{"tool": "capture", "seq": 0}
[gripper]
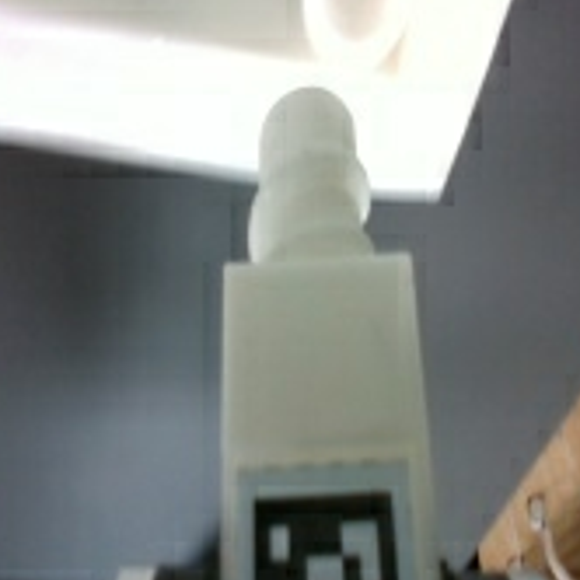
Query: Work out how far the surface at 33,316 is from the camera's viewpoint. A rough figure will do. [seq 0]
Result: ~27 centimeters
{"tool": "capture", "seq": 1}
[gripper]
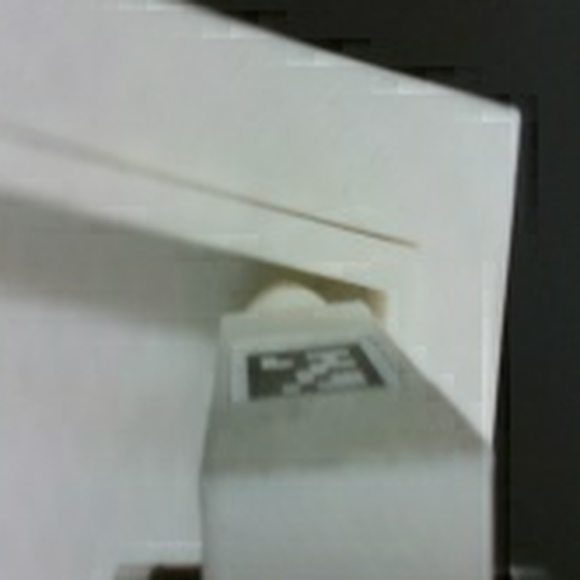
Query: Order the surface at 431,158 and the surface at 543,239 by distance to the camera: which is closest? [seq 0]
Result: the surface at 431,158
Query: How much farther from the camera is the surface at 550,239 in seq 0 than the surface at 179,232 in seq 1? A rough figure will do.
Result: 14 centimeters
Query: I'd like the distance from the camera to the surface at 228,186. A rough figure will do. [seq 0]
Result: ~23 centimeters
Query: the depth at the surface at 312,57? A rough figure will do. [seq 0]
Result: ~17 centimeters
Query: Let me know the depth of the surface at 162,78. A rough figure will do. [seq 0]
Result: ~17 centimeters
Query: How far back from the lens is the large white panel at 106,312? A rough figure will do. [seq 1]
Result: ~14 centimeters
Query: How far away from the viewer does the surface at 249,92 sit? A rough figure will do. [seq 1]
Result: ~12 centimeters
